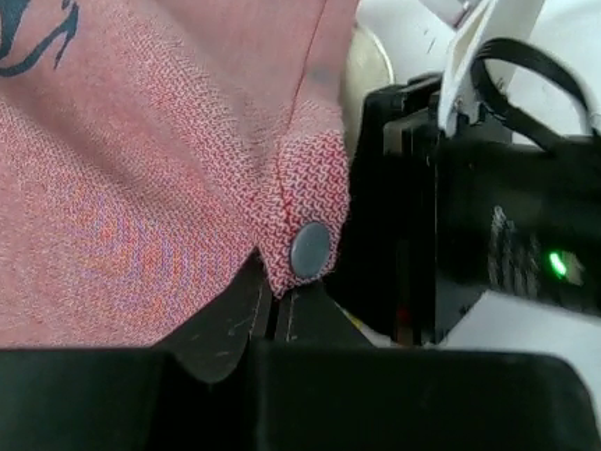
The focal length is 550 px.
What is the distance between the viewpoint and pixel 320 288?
0.113 meters

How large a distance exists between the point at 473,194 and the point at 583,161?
0.035 metres

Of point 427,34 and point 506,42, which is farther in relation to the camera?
point 427,34

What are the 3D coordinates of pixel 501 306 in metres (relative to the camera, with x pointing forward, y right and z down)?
(0.355, 0.130, 0.052)

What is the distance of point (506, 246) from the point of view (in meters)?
0.180

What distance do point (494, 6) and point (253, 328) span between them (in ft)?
0.434

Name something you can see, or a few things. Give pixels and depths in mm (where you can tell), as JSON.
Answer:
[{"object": "grey snap button", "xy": [308, 247], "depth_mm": 127}, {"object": "pillowcase", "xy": [112, 140]}]

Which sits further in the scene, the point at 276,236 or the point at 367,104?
the point at 367,104

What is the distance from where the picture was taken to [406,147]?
0.180m

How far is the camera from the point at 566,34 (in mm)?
370

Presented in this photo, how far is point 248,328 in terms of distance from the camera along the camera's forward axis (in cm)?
9.1

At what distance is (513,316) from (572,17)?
21.1cm

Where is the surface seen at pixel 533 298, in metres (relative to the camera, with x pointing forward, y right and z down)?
(0.183, 0.078, 0.024)

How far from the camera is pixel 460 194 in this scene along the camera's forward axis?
18.5cm

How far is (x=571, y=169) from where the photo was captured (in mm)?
170

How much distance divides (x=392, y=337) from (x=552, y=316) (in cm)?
19.0

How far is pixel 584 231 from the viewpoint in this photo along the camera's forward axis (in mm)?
163

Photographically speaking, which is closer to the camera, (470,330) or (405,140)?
(405,140)
